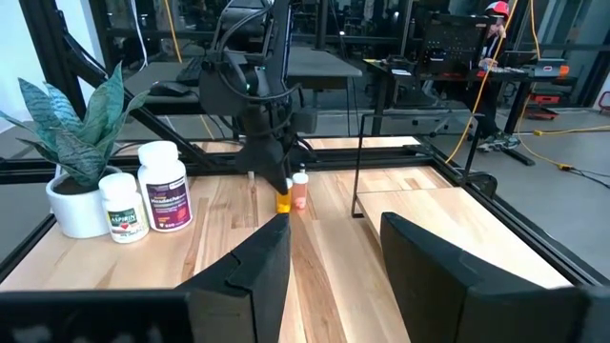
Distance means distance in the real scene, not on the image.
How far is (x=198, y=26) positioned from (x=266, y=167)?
340.4cm

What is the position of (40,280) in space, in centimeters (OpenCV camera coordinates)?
(-33.7, 13.5, 38.0)

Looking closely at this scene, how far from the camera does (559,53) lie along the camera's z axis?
383.9 cm

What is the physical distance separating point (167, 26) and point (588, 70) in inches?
203.92

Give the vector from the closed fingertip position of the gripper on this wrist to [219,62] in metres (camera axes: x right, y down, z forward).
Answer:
(-0.114, -0.143, 0.239)

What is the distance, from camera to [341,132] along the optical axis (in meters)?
2.924

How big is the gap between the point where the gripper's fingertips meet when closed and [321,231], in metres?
0.394

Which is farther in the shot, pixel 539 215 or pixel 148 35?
pixel 148 35

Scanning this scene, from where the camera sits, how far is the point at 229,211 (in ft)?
1.736

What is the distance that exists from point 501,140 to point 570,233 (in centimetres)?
125.2

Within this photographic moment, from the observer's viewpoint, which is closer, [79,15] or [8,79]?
[8,79]

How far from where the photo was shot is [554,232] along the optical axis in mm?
1925

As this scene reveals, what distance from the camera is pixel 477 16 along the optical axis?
6.842 ft

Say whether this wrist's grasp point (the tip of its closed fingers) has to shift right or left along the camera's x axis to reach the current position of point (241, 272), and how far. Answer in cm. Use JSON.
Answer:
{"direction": "left", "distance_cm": 2.5}

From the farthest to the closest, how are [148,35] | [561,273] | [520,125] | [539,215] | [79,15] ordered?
1. [520,125]
2. [148,35]
3. [79,15]
4. [539,215]
5. [561,273]

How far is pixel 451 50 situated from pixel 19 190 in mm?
2428

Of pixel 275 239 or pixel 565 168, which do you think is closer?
pixel 275 239

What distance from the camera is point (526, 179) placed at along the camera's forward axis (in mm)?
2512

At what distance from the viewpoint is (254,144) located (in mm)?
402

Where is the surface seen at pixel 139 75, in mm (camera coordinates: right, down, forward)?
(-619, -350, 1103)

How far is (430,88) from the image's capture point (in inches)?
124.82

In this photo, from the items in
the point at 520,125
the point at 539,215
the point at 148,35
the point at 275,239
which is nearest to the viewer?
the point at 275,239

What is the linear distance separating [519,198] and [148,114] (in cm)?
250.3

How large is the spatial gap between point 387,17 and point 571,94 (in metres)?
2.880

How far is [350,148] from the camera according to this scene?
766mm

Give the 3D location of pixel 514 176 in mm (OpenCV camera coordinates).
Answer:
(1694, 35, 2550)

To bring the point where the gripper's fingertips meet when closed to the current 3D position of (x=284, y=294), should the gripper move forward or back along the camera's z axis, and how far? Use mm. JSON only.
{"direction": "back", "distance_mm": 20}
